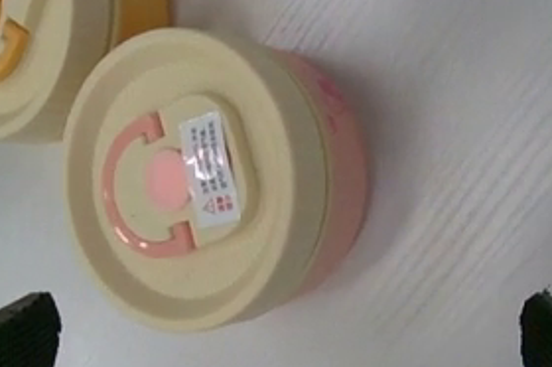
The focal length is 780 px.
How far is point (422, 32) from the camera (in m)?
0.30
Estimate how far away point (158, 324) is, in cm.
29.8
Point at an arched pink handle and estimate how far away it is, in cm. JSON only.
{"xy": [148, 127], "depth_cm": 29.5}
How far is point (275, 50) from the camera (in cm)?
30.8
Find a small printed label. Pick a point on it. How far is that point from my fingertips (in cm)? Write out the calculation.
Where the fingertips would meet: pixel (284, 307), depth ≈ 14.9 cm
Small printed label: pixel (209, 174), depth ≈ 28.0 cm
Ahead = object depth − fingertip depth = 28.0 − 14.9 = 13.1 cm
Right of the fingertips ≈ -3.0 cm
Down from the fingertips ≈ -3.0 cm
Total distance = √(ahead² + right² + down²) = √(13.1² + (-3.0)² + (-3.0)²) = 13.8 cm
